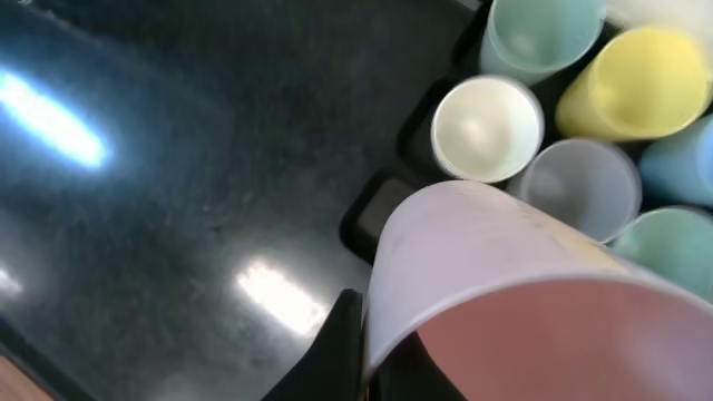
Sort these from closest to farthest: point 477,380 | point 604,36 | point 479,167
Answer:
1. point 477,380
2. point 479,167
3. point 604,36

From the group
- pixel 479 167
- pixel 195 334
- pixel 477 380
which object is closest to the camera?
pixel 477 380

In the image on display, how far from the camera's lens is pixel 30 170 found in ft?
1.27

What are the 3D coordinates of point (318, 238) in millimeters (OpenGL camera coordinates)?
(-30, -37, -353)

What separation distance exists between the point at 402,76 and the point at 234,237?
0.23 meters

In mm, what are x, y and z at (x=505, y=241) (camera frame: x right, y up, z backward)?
(35, -9, -82)

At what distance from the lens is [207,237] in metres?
0.36

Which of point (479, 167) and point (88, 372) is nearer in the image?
point (479, 167)

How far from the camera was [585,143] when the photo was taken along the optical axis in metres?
0.24

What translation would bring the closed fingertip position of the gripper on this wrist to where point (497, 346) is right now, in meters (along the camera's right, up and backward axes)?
(0.050, -0.014, -0.026)

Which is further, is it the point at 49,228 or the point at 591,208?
the point at 49,228

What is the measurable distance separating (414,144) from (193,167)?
22.5 centimetres

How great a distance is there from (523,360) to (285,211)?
0.27 m

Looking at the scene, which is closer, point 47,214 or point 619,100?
point 619,100

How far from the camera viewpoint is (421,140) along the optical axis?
34.5 centimetres

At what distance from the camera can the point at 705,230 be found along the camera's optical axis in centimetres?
23.9

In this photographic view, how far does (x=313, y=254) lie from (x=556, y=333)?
25.5cm

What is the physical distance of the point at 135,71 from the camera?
0.38 metres

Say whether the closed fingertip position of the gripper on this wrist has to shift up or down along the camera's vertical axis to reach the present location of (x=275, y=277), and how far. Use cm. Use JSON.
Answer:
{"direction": "down", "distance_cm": 4.0}

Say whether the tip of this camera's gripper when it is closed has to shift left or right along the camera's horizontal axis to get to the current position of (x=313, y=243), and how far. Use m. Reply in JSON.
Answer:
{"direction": "left", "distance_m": 0.035}

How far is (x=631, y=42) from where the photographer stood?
0.833 ft

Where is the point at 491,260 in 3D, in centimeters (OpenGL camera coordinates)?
(2.9, -1.2, -7.4)

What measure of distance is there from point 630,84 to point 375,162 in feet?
0.67

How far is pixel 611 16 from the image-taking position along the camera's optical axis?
0.31 meters

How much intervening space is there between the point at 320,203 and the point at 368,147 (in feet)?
0.23

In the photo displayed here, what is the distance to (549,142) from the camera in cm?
31.4

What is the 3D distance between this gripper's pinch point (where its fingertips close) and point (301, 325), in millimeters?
273
